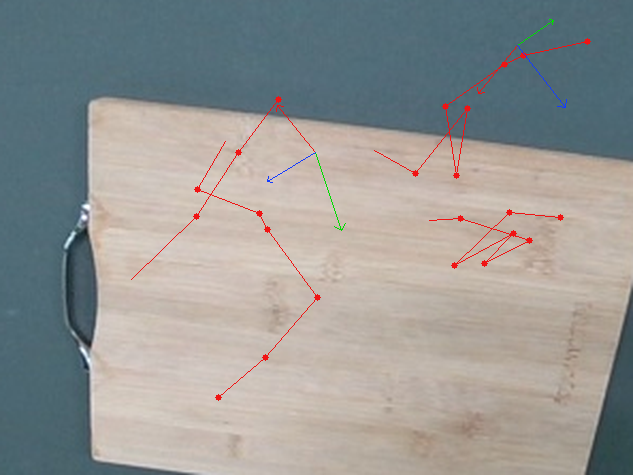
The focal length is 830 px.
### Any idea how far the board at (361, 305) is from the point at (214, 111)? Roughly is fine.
Roughly 14 cm.

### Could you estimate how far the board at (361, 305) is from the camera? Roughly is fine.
About 51 cm.

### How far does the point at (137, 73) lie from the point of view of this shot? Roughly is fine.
About 50 cm.

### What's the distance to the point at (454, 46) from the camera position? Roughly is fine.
The camera is 48 cm from the point at (454, 46).

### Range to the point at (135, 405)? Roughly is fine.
I'd say 54 cm.

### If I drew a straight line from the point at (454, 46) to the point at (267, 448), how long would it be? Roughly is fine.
Somewhere around 28 cm.

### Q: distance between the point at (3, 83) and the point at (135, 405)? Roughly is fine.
roughly 21 cm

